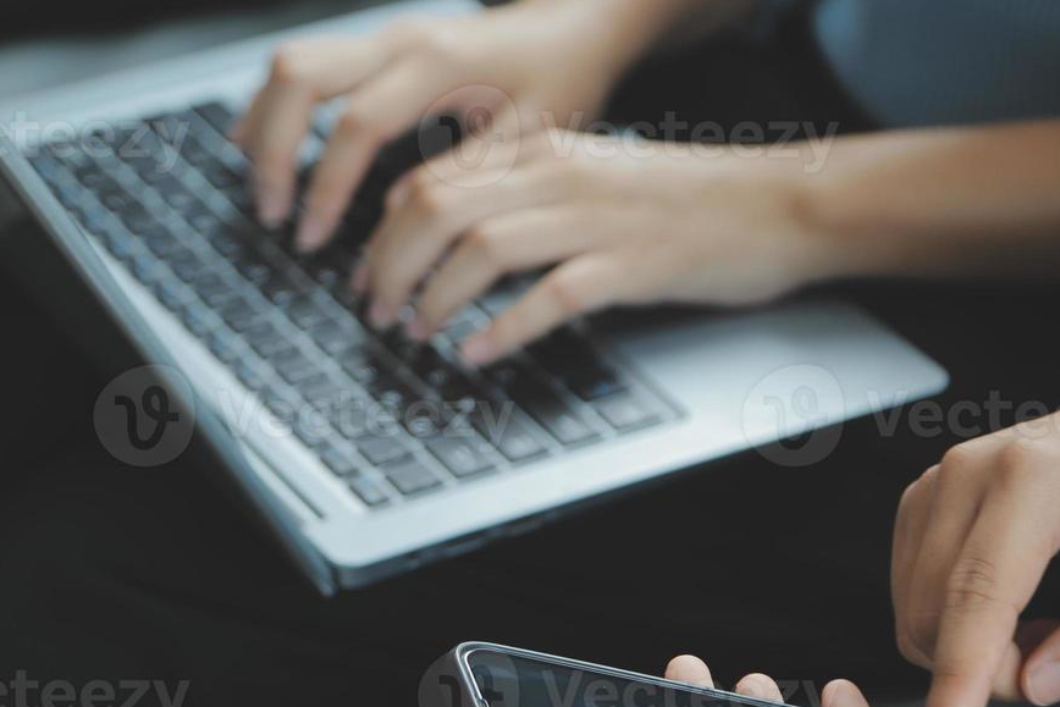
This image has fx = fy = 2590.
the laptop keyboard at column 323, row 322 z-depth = 31.9 inches.
